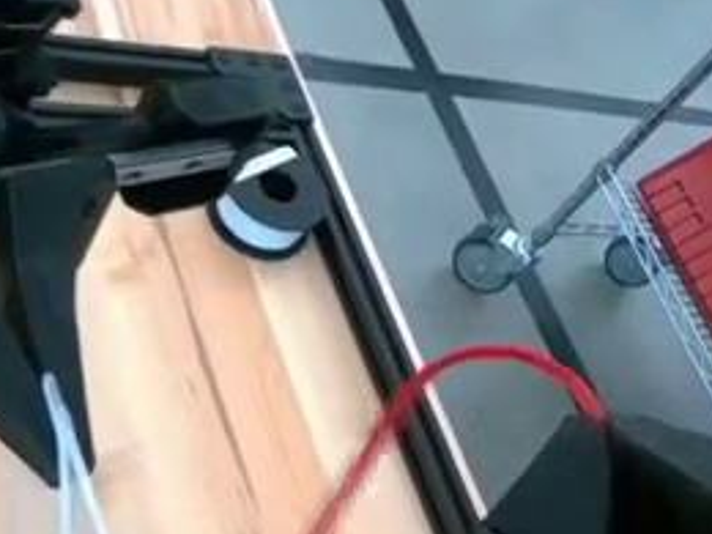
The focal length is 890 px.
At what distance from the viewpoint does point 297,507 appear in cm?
48.2

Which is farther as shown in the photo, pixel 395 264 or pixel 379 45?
pixel 379 45

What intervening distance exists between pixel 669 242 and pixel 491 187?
620 mm

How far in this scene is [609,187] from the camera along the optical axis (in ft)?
4.802

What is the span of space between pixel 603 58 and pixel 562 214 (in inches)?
45.78

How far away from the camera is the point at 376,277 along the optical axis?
576mm

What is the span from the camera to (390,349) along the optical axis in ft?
1.810

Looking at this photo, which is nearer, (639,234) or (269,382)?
(269,382)

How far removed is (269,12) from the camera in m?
0.711

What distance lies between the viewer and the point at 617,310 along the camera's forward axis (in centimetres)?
185.7

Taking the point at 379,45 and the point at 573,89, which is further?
the point at 573,89

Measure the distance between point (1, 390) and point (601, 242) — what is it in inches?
73.04

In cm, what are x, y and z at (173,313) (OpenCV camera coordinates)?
(-9.9, 2.7, 52.2)

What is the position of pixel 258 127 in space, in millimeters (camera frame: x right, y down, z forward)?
(-29, -45, 296)

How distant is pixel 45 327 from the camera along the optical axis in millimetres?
239

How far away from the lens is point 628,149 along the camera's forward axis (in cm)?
141.3

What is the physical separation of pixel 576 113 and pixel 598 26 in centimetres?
50.2

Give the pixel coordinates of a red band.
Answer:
(365, 461)
